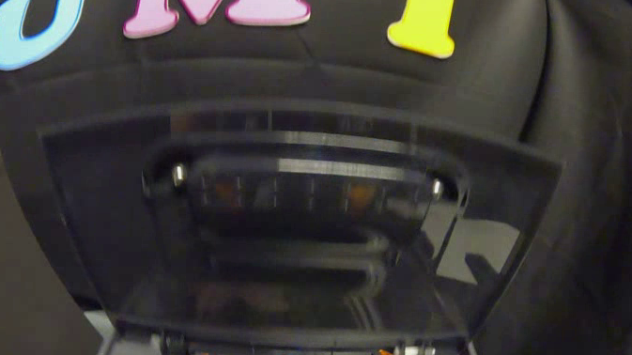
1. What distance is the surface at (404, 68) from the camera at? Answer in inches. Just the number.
22.4
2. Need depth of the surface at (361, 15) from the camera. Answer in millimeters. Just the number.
514
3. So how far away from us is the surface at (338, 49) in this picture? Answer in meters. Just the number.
0.540
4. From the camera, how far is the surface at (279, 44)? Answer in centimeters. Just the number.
52.2
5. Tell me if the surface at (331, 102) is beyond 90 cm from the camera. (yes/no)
no
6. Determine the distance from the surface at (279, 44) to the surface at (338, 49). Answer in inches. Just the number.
4.2
